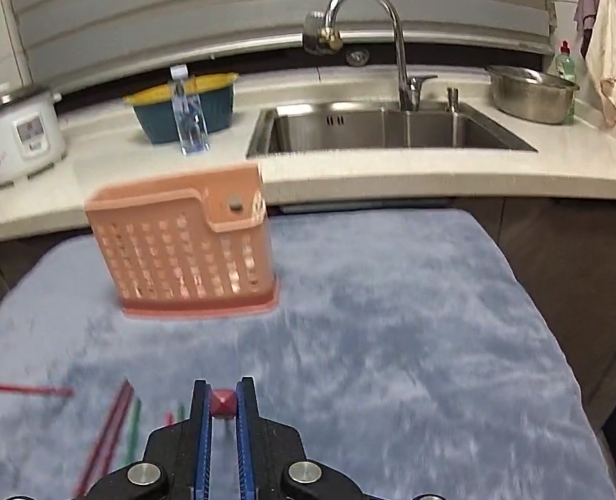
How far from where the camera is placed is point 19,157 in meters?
0.79

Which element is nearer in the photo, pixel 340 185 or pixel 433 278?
pixel 433 278

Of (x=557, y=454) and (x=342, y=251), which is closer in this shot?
(x=557, y=454)

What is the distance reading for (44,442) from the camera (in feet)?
0.92

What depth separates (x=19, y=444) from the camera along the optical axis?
0.27 meters

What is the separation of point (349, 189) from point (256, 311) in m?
0.28

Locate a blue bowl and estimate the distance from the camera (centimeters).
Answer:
(216,106), 85.4 centimeters

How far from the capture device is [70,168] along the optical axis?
84.5cm

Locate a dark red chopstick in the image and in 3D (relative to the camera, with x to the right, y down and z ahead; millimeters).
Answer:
(223, 404), at (-24, 47, 116)

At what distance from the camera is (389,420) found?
0.968ft

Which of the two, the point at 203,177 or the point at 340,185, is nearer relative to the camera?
the point at 203,177

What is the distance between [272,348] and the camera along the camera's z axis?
1.229 ft

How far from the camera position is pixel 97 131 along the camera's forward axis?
43.80 inches

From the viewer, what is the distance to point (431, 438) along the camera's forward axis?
277 mm

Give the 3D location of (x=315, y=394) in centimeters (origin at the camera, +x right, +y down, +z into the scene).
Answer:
(0.9, 11.8, 32.4)

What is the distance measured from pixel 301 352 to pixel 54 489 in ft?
0.82

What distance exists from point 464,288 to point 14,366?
0.52 metres

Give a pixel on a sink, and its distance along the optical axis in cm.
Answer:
[382,125], 106.2 cm

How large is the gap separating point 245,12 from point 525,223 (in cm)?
88.6

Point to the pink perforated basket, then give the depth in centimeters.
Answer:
(187, 251), 39.5 centimeters

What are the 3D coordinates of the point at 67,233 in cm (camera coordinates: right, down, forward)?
(-43.4, -3.8, 65.5)
